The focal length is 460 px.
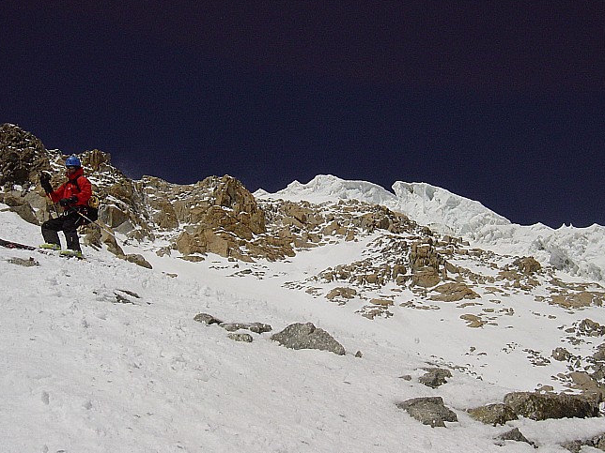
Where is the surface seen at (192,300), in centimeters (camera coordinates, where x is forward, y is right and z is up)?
(1438, -339, -229)

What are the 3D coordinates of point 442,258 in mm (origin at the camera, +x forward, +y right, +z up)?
(57118, 17287, -3982)

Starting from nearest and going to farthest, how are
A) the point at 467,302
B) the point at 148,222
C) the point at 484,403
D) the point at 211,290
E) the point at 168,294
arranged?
the point at 484,403, the point at 168,294, the point at 211,290, the point at 467,302, the point at 148,222

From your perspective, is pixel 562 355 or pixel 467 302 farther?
pixel 467 302

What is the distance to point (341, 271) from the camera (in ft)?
182

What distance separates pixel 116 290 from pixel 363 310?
3147cm

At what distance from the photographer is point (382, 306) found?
42.4 metres

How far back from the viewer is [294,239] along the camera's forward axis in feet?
260

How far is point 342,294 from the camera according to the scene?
45.8m

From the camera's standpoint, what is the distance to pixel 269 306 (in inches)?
715

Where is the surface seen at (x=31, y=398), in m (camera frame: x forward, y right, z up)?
(4.97, -2.86, -1.82)

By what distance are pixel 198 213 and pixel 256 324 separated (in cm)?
6716

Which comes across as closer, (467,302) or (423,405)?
(423,405)

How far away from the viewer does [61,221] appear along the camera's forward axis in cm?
1749

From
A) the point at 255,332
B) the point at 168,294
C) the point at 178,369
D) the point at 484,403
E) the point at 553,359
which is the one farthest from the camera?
the point at 553,359

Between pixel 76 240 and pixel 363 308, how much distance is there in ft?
94.8

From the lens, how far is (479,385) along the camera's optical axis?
9398 millimetres

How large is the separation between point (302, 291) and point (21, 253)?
121 feet

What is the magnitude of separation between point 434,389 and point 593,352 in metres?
29.7

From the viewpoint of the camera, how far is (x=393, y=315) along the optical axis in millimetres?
40244

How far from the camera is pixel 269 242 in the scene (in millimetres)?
75133

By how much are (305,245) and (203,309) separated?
64796mm

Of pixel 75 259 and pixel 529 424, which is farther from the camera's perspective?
pixel 75 259
